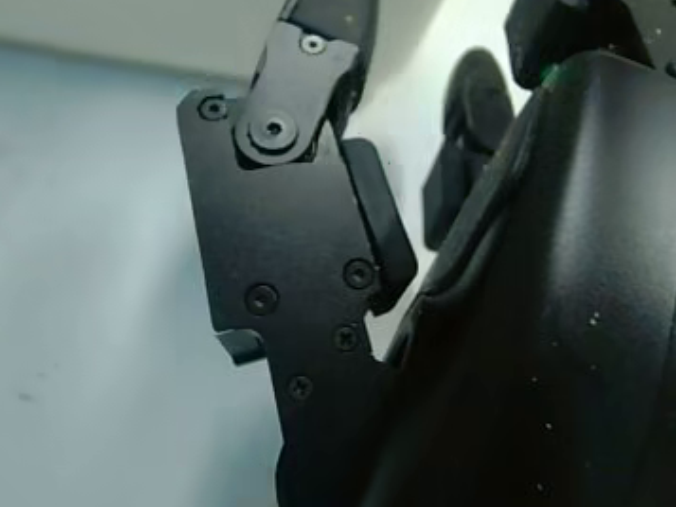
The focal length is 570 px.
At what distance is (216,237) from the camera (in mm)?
77

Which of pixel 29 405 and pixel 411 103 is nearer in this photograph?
pixel 29 405

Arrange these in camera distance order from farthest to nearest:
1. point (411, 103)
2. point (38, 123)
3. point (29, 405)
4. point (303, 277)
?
point (411, 103) → point (38, 123) → point (29, 405) → point (303, 277)

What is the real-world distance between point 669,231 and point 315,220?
0.144 feet

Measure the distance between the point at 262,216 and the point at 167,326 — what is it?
9.6cm

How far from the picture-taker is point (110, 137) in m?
0.183

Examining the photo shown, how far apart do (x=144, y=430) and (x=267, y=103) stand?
10.3 cm

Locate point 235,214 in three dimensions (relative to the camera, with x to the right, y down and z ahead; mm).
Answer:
(-14, -5, 78)

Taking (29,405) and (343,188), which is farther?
(29,405)

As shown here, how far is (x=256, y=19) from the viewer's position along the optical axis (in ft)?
0.601

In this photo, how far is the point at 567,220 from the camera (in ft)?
0.193

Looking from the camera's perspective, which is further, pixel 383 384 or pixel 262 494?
pixel 262 494

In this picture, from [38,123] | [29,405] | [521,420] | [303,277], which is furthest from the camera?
[38,123]

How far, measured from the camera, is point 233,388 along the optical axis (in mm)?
162

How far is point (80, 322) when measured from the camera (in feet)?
0.520

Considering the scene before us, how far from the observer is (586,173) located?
6.1cm

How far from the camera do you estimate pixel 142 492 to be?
0.480ft

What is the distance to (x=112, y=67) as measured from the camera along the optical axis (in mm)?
195

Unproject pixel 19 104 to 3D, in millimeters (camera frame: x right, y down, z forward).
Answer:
(-96, -46, 179)

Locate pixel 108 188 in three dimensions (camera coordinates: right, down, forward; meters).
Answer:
(-0.068, -0.020, 0.176)

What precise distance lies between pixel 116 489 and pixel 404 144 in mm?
137

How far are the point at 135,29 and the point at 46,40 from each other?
0.092 ft

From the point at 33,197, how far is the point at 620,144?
0.159 metres
